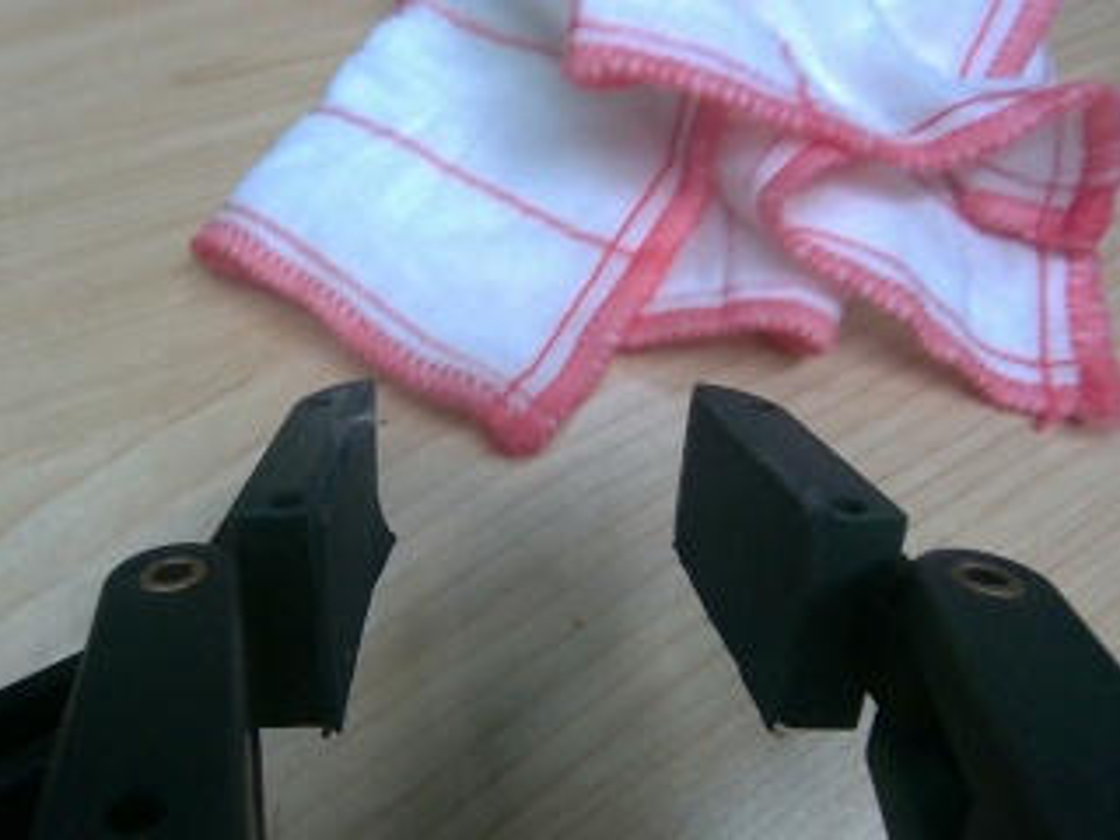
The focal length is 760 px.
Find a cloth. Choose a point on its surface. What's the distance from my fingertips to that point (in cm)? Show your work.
Where the fingertips would meet: at (531, 464), depth: about 11.2 cm
Cloth: at (582, 180), depth: about 16.0 cm
Ahead = object depth - fingertip depth = 16.0 - 11.2 = 4.8 cm
Right of the fingertips: about 1.5 cm
Down from the fingertips: about -5.7 cm
Distance = sqrt(ahead^2 + right^2 + down^2) = sqrt(4.8^2 + 1.5^2 + (-5.7)^2) = 7.6 cm
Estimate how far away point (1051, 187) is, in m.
0.153
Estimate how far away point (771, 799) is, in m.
0.105
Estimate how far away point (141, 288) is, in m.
0.150
